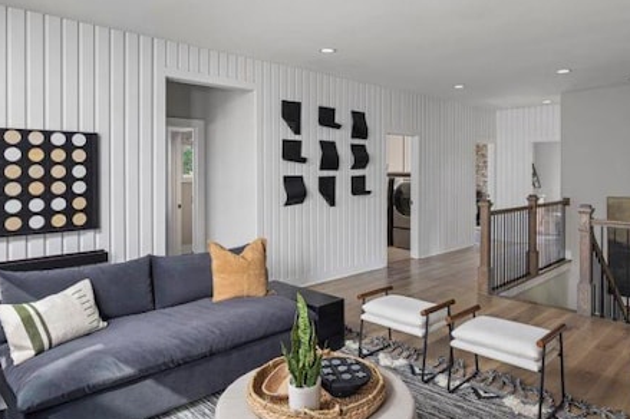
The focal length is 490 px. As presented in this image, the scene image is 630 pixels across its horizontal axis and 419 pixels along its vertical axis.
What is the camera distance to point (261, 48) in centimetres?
492

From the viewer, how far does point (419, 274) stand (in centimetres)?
662

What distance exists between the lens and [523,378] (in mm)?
3230

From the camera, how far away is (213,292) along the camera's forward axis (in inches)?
152

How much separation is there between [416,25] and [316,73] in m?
2.10

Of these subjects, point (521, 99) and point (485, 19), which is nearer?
point (485, 19)

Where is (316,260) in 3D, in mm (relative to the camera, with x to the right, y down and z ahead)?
(30, 641, 6129)

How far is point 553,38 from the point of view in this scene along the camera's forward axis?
4.38m

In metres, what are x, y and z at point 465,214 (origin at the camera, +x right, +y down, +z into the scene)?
(2.76, 0.09, 8.80)

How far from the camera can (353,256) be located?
6.67m

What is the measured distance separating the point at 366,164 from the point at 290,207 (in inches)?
56.8

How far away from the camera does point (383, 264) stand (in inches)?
281

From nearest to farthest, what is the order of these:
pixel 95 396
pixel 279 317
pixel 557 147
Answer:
1. pixel 95 396
2. pixel 279 317
3. pixel 557 147

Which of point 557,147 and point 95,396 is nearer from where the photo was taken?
point 95,396

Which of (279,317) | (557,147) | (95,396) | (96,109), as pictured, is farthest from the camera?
(557,147)

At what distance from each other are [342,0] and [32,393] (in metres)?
3.06

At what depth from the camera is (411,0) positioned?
354cm

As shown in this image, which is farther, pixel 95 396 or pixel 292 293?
pixel 292 293

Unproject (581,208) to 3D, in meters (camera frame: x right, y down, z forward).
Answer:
(2.70, -0.01, 4.80)

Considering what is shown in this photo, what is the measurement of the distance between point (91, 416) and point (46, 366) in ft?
1.13

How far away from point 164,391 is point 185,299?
0.97 metres

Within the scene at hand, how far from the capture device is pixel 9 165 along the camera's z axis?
3847 millimetres

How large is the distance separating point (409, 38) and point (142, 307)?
3.21 meters
